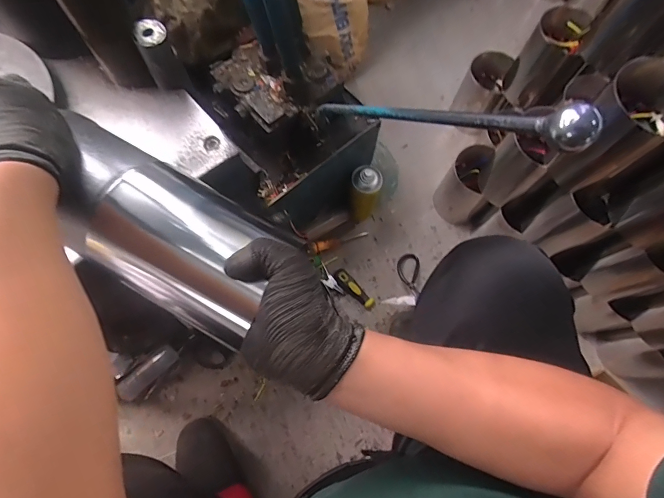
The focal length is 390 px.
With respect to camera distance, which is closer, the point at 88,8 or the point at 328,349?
the point at 328,349

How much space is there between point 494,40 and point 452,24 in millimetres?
181

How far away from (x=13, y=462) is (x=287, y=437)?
70.7 cm

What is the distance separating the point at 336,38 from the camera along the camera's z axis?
3.093 ft

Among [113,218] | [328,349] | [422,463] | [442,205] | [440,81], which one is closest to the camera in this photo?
[328,349]

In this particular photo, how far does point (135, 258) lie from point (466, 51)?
1.102 metres

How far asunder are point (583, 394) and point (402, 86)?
3.303 feet

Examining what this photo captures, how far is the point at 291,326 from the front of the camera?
0.908 feet

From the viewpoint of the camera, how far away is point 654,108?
1.699 ft

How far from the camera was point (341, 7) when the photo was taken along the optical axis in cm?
90.6

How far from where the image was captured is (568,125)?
0.223 metres

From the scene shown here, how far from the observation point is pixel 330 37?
3.066ft

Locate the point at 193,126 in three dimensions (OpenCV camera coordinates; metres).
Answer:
(-0.175, -0.154, 0.486)

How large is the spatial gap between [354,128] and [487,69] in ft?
1.508

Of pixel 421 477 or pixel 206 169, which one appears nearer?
pixel 421 477

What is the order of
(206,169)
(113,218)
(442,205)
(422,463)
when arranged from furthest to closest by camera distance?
(442,205), (206,169), (422,463), (113,218)

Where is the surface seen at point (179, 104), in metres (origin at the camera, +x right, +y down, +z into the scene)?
(-0.195, -0.185, 0.496)

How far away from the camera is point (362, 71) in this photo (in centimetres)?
104.1

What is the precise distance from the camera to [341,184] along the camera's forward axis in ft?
2.861

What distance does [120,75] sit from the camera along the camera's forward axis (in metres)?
0.481

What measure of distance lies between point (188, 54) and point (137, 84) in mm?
179

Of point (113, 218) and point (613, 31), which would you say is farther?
point (613, 31)

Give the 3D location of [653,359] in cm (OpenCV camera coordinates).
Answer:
(62.1, 21.3, 74.6)
